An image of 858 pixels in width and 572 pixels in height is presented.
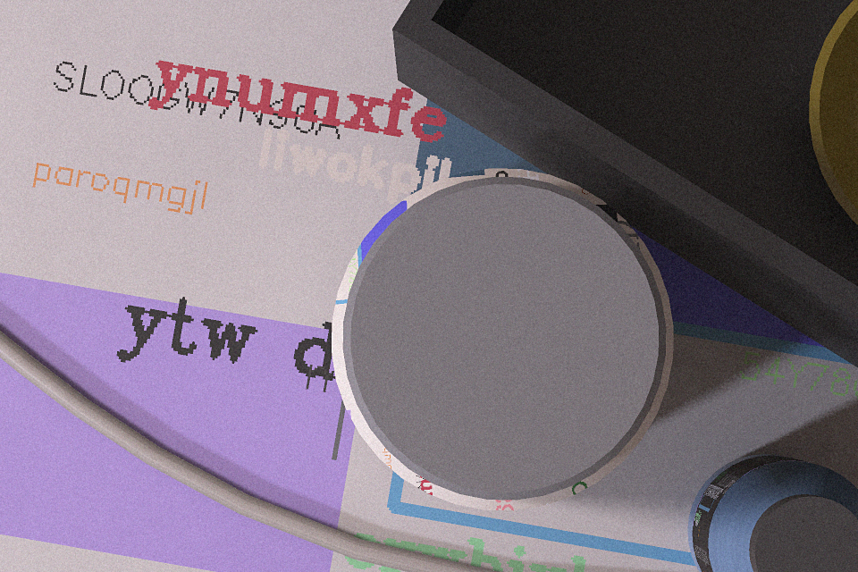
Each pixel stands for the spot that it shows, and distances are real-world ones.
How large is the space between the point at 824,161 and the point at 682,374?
7.8 cm

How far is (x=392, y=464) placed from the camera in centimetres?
68.0

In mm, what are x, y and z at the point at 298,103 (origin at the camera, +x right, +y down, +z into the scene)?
(-39, -55, 805)

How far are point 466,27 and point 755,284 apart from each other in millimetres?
123

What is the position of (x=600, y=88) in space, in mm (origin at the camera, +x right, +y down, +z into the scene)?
(51, -59, 802)

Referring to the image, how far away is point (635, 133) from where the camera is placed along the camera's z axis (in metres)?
0.802

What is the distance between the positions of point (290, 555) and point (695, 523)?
0.122 meters

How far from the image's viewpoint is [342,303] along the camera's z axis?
26.78 inches

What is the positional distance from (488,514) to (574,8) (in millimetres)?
154

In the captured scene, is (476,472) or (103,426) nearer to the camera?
(476,472)

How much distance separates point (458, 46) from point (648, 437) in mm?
169

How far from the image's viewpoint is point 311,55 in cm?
80.5

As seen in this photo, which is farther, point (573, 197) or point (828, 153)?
point (828, 153)

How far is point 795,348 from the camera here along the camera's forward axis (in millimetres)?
803

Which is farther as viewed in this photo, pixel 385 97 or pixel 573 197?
pixel 385 97

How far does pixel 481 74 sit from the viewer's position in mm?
685

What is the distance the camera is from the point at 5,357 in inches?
31.37

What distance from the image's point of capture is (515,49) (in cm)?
80.3

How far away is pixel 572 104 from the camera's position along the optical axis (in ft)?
2.631

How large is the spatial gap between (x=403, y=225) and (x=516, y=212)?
2.8cm

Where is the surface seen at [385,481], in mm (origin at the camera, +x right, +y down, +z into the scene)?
(-13, 59, 801)
